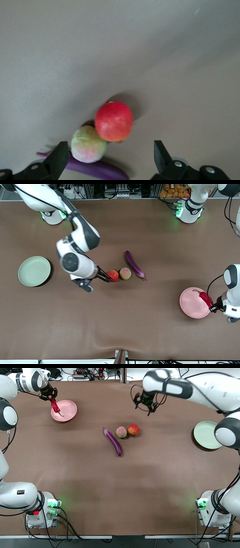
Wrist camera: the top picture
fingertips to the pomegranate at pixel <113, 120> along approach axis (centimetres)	10.5
